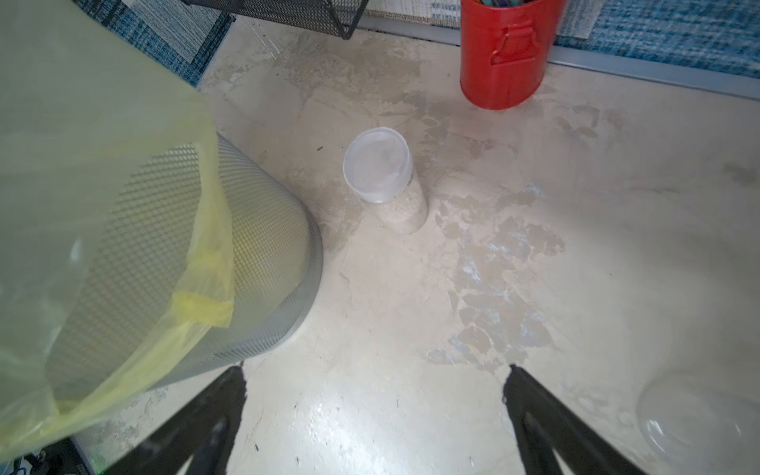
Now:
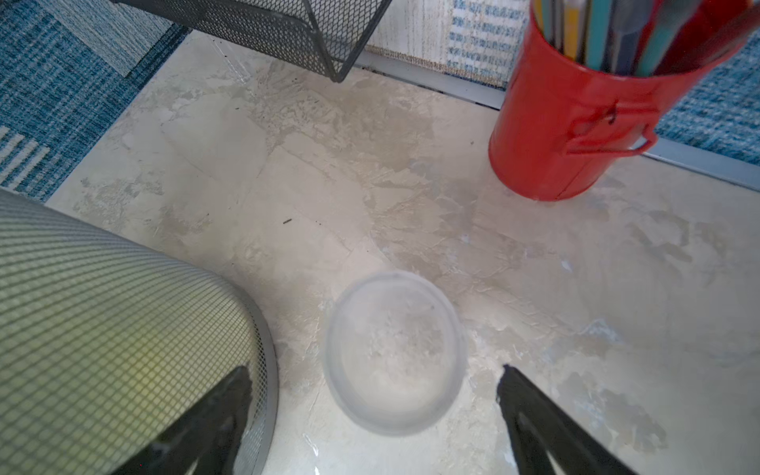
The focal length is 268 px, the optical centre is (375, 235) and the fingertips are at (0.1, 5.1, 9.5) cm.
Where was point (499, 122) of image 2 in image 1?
[461, 56]
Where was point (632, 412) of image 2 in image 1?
[545, 234]
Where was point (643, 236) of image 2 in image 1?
[566, 124]
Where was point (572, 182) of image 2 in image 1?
[511, 90]
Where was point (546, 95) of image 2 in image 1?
[473, 28]
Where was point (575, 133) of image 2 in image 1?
[496, 51]
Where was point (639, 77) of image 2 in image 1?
[514, 5]
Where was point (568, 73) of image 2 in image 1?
[478, 11]
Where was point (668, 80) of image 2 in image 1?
[536, 5]
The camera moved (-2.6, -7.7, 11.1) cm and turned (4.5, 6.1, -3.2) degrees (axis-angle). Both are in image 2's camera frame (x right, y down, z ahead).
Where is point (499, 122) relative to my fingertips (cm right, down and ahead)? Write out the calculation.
Same point in image 1: (461, 56)
Lens distortion: small
Without the rotation = (461, 56) rotated by (-4.5, -6.1, 3.2) degrees = (436, 93)
Parallax in x = 436 - 499 = -63 px
Pixels from centre = 436 - 375 = 61 px
Depth = (focal length * move right - pixels from centre * move ahead) / parallax = (268 * (-2.6) - 61 * 11.1) / (-63) = (-696.8 - 677.1) / (-63) = -1373.9 / (-63) = 21.8 cm
Right of the camera ≈ 10.1 cm
Down from the camera ≈ -8.5 cm
Offset = (right, down, depth) - fingertips = (10.1, -8.5, 21.8) - (0.1, 5.1, 9.5) = (10.0, -13.6, 12.3) cm
If I closed now, would that point be between the fingertips? no
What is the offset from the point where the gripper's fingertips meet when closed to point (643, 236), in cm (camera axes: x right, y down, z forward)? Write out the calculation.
Same point in image 1: (566, 124)
Lens distortion: small
Without the rotation = (566, 124) rotated by (-4.5, -6.1, 3.2) degrees = (526, 163)
Parallax in x = 526 - 643 = -117 px
Pixels from centre = 526 - 375 = 151 px
Depth = (focal length * move right - pixels from centre * move ahead) / parallax = (268 * (-2.6) - 151 * 11.1) / (-117) = (-696.8 - 1676.1) / (-117) = -2372.9 / (-117) = 20.3 cm
Right of the camera = (x - centre x) * depth / focal length = (643 - 375) * 20.3 / 268 = 20.3 cm
Down from the camera = (y - centre y) * depth / focal length = (236 - 235) * 20.3 / 268 = 0.1 cm
Offset = (right, down, depth) - fingertips = (20.3, 0.1, 20.3) - (0.1, 5.1, 9.5) = (20.2, -5.0, 10.8) cm
If I closed now, would that point be between the fingertips? no
